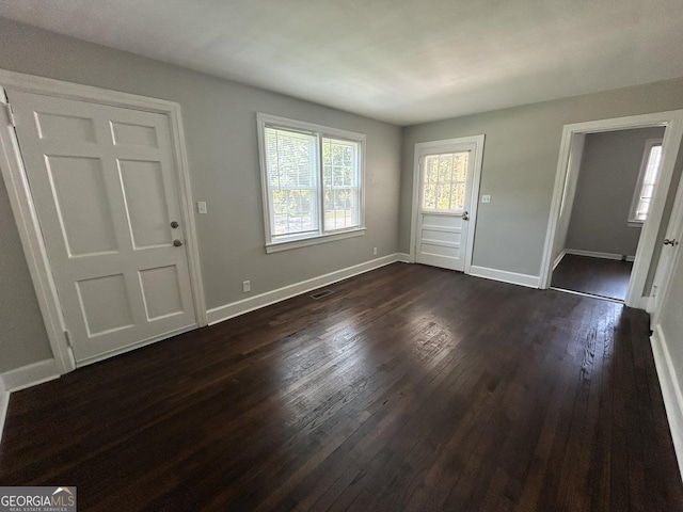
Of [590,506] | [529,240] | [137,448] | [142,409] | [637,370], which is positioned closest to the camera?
[590,506]

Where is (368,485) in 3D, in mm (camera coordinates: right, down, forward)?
(131, 1110, 1311)

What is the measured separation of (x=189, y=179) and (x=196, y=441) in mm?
2115

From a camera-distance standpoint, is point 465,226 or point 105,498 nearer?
point 105,498

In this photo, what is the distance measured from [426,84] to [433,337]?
8.49 ft

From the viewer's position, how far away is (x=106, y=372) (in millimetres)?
2156

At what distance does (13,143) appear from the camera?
179 cm

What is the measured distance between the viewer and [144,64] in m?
2.20

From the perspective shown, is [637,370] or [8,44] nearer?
[8,44]

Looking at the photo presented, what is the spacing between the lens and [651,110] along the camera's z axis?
2.87 meters

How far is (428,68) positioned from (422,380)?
2661 mm

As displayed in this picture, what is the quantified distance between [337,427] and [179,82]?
9.90 ft

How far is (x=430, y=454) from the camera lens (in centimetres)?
147

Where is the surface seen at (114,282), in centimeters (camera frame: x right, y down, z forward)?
(-192, 22, 229)

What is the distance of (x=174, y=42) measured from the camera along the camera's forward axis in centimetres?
198

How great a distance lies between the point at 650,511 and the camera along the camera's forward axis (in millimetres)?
1188

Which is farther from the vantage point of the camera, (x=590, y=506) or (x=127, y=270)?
(x=127, y=270)

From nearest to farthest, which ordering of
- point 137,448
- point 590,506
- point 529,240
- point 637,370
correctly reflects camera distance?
point 590,506
point 137,448
point 637,370
point 529,240

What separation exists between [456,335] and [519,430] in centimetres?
109

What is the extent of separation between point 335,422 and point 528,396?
135 centimetres

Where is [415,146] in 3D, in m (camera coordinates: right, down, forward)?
(1.32, -1.94, 4.82)

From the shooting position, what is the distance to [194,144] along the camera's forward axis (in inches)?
100

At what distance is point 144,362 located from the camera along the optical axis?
229 centimetres
